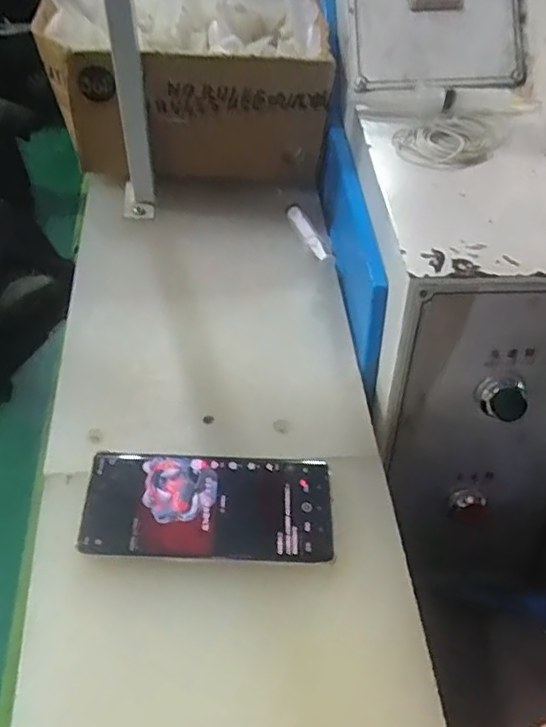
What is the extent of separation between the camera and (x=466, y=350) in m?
0.441

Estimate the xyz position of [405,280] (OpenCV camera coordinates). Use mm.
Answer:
(88, -54, 416)

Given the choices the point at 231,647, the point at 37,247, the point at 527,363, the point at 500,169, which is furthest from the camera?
the point at 37,247

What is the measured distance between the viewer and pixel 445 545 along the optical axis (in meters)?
0.529

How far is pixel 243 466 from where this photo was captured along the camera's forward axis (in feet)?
1.322

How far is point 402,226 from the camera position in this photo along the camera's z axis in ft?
1.477

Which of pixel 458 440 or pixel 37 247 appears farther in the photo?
pixel 37 247

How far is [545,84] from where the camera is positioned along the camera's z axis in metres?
0.553

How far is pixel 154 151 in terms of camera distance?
618mm

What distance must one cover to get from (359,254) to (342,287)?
37 millimetres

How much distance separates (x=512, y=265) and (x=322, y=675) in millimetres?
291

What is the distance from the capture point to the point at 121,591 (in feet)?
1.145

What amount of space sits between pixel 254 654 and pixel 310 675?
34 millimetres

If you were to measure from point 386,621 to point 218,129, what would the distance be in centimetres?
47.6

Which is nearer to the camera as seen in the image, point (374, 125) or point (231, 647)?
point (231, 647)

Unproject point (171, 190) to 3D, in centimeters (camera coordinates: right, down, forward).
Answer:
(-10.6, -17.7, 63.4)

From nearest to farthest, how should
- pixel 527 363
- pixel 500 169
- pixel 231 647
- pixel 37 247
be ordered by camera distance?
1. pixel 231 647
2. pixel 527 363
3. pixel 500 169
4. pixel 37 247

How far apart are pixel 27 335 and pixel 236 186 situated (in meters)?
0.265

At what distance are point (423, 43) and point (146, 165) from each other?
277mm

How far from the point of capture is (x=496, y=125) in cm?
54.7

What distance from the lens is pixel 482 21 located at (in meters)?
0.592

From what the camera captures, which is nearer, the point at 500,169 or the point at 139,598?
the point at 139,598

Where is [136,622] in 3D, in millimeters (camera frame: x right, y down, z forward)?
(-82, 155, 342)
